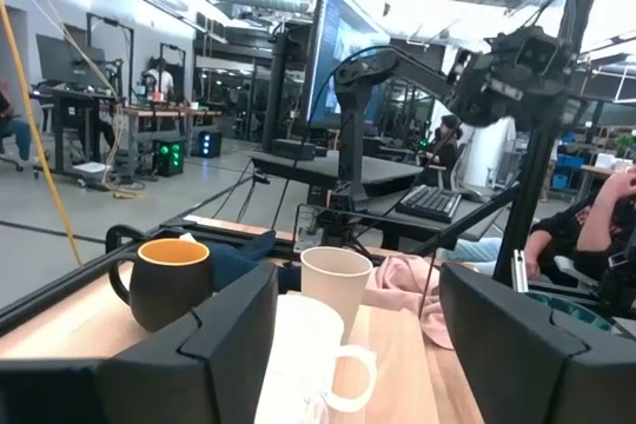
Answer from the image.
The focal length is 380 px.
In the camera image, does the dark mug @ column 172, row 271 fail to be on the gripper's left? Return JSON.
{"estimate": "no"}
Which way does the cup @ column 348, row 276 slide in the picture if it's pulled toward the dark mug @ column 172, row 271, right or left? Return JSON.
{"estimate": "left"}
